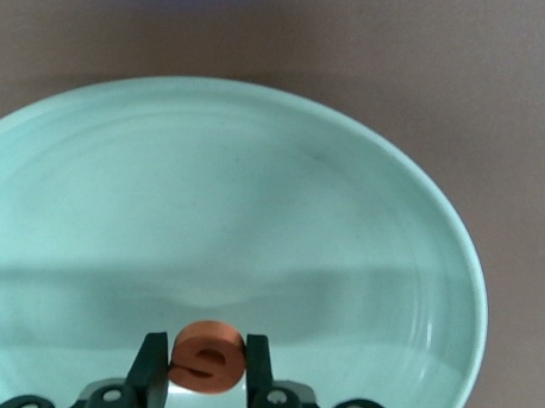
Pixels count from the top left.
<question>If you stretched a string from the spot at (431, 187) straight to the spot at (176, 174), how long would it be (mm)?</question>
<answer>76 millimeters</answer>
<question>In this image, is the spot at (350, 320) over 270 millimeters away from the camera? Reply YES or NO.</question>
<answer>NO</answer>
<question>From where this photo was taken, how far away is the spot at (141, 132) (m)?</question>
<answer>0.137 meters</answer>
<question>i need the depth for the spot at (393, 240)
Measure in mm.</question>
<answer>158 millimeters</answer>
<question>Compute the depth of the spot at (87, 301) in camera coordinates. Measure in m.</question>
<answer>0.167 meters</answer>
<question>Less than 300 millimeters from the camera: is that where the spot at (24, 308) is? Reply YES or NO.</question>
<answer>YES</answer>
